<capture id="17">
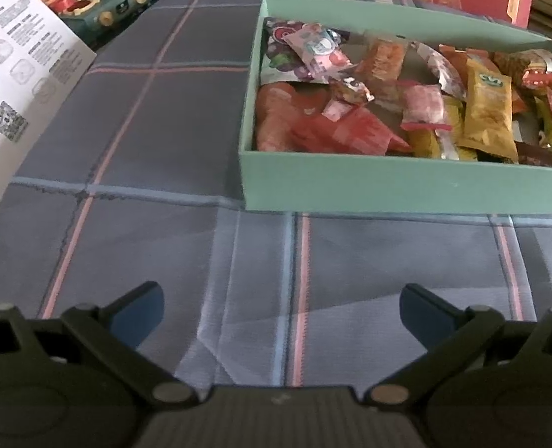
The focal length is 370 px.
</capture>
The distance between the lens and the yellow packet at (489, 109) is 27.1 cm.
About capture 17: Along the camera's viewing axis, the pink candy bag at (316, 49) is 29.7 cm out.
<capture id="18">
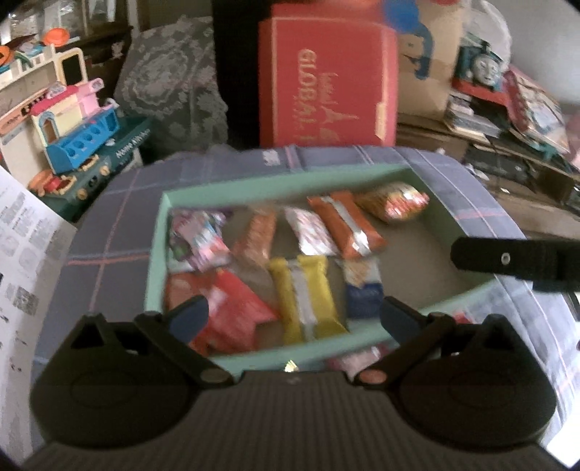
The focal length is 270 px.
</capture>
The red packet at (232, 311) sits 24.4 cm from the camera.
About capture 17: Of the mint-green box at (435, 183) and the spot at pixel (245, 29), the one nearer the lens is the mint-green box at (435, 183).
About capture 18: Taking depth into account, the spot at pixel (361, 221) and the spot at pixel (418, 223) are 10.8 cm apart.
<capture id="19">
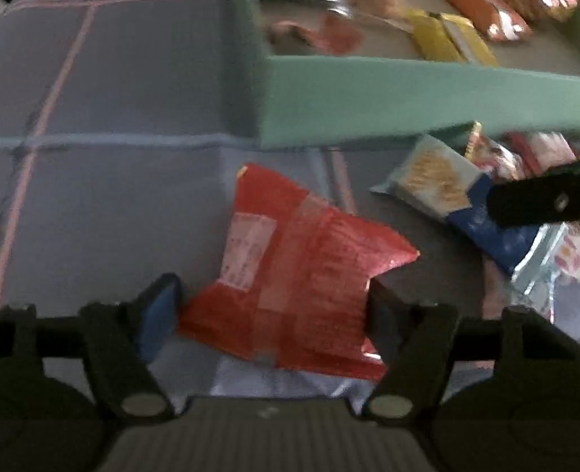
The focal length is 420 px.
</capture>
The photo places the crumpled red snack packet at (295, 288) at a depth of 14.2 cm.
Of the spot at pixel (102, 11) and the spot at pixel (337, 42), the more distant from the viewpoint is the spot at pixel (102, 11).
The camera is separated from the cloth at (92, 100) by 21.6 cm.
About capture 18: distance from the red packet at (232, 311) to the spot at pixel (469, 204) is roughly 45.0 cm
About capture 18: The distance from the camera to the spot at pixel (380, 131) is 61.3 cm.
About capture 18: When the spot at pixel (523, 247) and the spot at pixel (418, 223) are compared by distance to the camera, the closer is the spot at pixel (523, 247).
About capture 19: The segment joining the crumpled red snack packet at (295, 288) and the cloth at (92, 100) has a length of 16.8 cm.
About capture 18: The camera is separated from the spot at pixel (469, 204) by 42.6 cm.
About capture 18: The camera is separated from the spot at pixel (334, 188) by 39.7 cm.
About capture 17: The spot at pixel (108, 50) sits 38.4 cm from the camera.
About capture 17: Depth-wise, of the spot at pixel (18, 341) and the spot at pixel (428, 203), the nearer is the spot at pixel (18, 341).
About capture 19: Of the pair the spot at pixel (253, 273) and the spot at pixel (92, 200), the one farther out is the spot at pixel (92, 200).
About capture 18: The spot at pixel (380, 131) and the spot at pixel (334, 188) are 32.4 cm apart.
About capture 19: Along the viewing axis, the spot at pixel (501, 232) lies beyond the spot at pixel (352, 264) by 3.7 cm.
